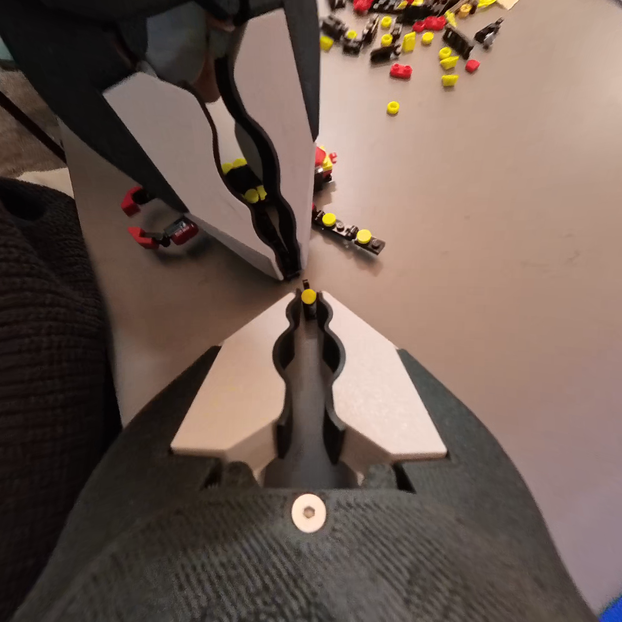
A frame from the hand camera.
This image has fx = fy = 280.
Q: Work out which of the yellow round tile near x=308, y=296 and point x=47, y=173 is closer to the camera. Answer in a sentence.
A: Between the yellow round tile near x=308, y=296 and point x=47, y=173, the one that comes first in depth is the yellow round tile near x=308, y=296.
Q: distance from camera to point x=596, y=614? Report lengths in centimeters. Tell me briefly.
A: The depth of point x=596, y=614 is 11.7cm.
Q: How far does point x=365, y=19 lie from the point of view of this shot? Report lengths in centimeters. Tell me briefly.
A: The distance between the lens and point x=365, y=19 is 23.3cm.
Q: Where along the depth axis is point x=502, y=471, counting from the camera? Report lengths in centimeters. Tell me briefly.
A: The depth at point x=502, y=471 is 6.0cm.
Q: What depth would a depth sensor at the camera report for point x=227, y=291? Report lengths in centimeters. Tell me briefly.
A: The estimated depth of point x=227, y=291 from the camera is 16.9cm.
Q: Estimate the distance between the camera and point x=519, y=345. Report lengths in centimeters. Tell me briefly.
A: Point x=519, y=345 appears at a camera distance of 15.3cm.
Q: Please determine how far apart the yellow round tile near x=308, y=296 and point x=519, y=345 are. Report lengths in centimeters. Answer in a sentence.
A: Measured point to point, the yellow round tile near x=308, y=296 and point x=519, y=345 are 11.7cm apart.
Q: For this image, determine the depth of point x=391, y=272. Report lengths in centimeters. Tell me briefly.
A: From the lens, point x=391, y=272 is about 16.9cm away.
